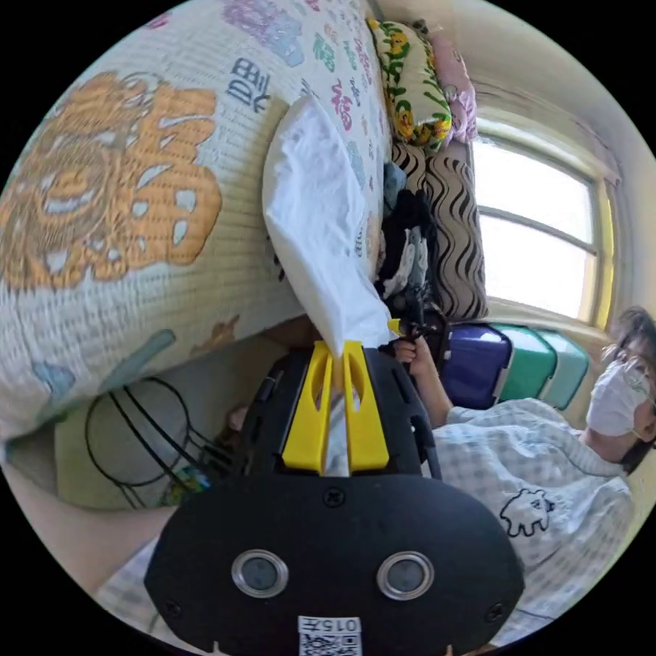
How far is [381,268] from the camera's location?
2.938 feet

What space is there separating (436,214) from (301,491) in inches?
55.88

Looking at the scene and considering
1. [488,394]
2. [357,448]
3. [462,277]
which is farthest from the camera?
[462,277]

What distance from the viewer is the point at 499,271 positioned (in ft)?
4.505

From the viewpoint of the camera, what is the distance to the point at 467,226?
3.322 ft

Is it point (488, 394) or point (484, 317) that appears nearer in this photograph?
point (488, 394)

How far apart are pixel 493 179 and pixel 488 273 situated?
88.7cm

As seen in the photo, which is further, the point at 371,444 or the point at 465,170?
the point at 465,170

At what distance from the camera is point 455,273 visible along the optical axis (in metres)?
1.091

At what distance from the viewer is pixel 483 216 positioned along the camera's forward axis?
51.93 inches

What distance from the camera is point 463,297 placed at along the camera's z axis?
1106 millimetres

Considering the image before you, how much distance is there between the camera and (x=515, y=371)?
81.6 cm

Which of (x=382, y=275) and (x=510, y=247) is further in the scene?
(x=510, y=247)

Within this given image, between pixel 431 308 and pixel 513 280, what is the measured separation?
1030 mm

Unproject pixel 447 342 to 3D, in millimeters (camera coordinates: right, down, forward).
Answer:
(581, 67, 896)

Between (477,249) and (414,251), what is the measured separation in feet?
1.916

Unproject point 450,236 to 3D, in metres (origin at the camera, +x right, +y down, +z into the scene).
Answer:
(0.738, -0.566, 1.051)

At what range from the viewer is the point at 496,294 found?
1424mm

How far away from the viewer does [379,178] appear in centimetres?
69.0

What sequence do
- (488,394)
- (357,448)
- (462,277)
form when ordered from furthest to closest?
(462,277) → (488,394) → (357,448)

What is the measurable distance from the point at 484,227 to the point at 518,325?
89.8 centimetres

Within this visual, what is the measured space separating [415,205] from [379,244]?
12.07 inches

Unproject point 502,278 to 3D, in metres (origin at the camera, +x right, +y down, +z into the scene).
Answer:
(1.503, -0.454, 1.372)
